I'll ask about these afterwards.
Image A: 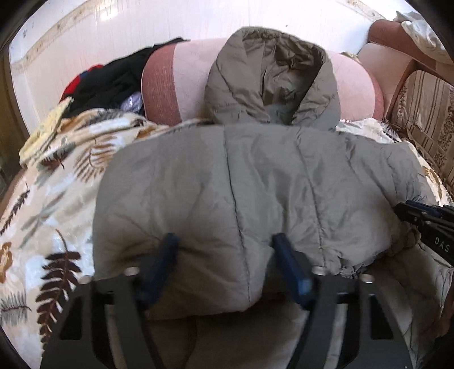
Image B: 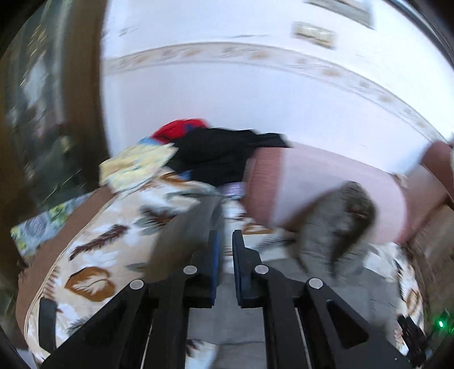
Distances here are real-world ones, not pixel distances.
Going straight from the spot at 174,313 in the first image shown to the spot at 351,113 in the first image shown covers six hundred twenty-four millimetres.
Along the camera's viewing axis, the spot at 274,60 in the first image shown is three hundred two millimetres out.
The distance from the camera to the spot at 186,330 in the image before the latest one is ninety-one millimetres.
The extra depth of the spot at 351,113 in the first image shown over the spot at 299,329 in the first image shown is three hundred twenty-three millimetres.
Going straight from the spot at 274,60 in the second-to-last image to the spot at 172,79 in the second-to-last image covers two hundred forty-three millimetres.
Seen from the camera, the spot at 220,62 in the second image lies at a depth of six hundred four millimetres.
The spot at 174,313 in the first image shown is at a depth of ninety-one millimetres.
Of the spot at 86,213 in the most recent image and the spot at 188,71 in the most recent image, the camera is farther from the spot at 188,71 in the most recent image.
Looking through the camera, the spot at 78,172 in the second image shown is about seven hundred eleven millimetres away.
